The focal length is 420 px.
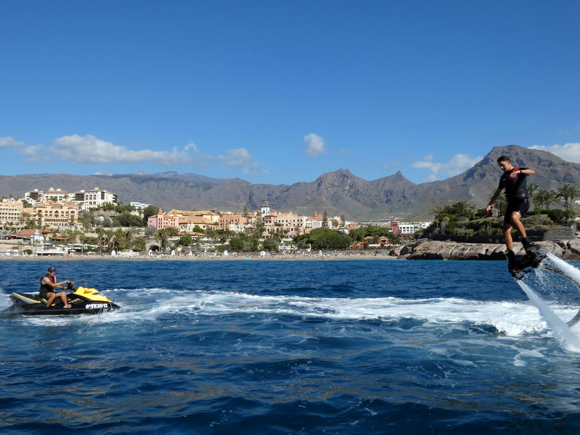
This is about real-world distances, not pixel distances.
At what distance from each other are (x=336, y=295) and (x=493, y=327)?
11.4 m

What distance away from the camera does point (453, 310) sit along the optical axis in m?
17.0

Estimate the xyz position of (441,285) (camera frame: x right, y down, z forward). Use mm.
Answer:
(11649, 5185, 31938)

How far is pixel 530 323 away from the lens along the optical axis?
45.2 ft

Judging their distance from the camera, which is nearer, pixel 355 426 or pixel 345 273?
pixel 355 426

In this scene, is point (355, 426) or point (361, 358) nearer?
point (355, 426)

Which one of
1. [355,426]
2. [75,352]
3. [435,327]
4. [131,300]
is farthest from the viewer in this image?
[131,300]

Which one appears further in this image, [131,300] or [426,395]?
[131,300]

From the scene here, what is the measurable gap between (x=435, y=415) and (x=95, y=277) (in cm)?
4058

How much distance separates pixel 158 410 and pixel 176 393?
32.2 inches

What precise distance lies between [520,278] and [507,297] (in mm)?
13775

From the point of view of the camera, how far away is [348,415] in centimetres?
705

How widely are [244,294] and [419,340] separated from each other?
533 inches

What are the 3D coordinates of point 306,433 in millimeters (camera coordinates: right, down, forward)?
(259, 3329, 6418)

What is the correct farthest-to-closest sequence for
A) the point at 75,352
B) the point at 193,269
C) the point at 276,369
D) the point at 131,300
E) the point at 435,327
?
the point at 193,269 > the point at 131,300 > the point at 435,327 > the point at 75,352 > the point at 276,369

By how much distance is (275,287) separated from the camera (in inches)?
1161

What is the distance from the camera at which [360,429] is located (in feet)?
21.5

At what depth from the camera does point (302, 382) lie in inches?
342

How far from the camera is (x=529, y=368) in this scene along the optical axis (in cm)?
945

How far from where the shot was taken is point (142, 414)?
7121mm

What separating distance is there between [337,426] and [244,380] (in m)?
2.80

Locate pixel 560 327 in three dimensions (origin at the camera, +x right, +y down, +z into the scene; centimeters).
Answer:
(738, 299, 1134)

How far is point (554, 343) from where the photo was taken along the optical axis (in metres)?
11.4
